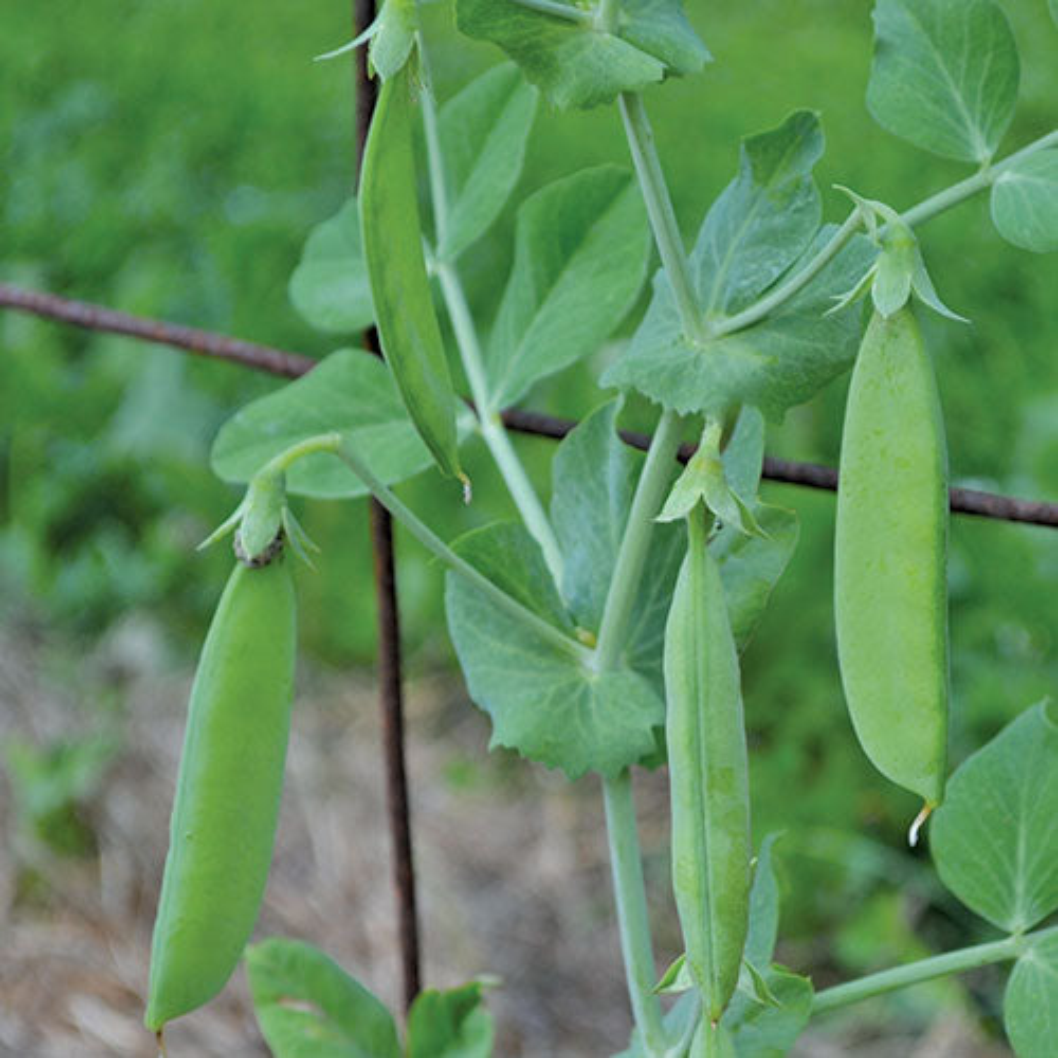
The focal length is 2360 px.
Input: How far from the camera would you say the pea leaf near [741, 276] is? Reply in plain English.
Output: From the lens, the pea leaf near [741, 276] is about 38.5 cm away.
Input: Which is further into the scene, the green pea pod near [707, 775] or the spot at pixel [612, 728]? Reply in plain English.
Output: Of the green pea pod near [707, 775] and the spot at pixel [612, 728], the more remote from the camera is the spot at pixel [612, 728].
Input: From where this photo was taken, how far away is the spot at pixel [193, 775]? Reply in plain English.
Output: The estimated depth of the spot at pixel [193, 775] from the camera is 36.0 cm.
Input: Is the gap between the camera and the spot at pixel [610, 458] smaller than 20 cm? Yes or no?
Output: no
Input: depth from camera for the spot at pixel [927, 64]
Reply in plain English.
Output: From the viewpoint of this photo, the spot at pixel [927, 64] is 40.1 cm away.
